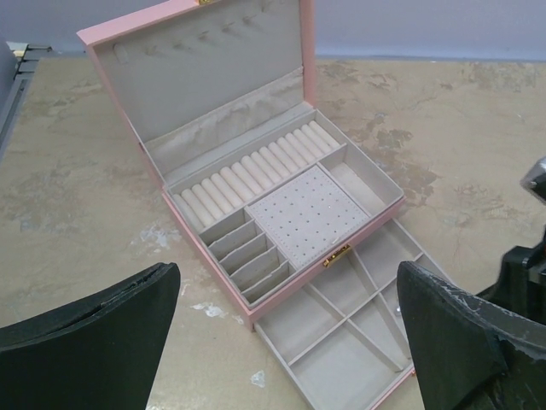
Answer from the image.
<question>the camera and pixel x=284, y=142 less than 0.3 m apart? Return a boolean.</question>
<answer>false</answer>
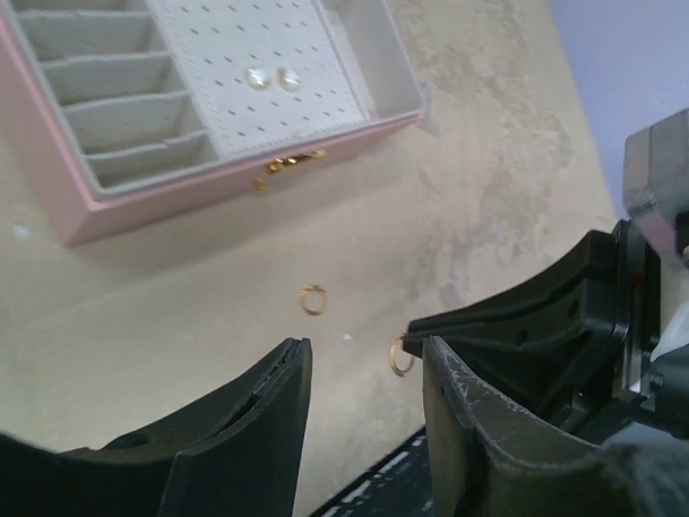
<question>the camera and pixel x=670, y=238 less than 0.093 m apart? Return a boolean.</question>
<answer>false</answer>
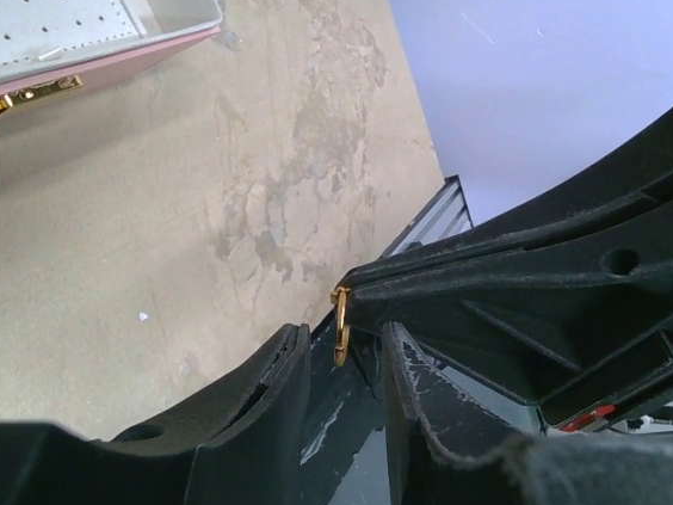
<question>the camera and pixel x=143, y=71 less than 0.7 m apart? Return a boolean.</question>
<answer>true</answer>
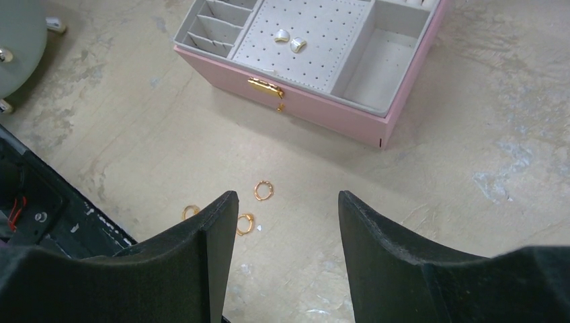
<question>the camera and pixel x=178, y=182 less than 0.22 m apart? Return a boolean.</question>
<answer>false</answer>
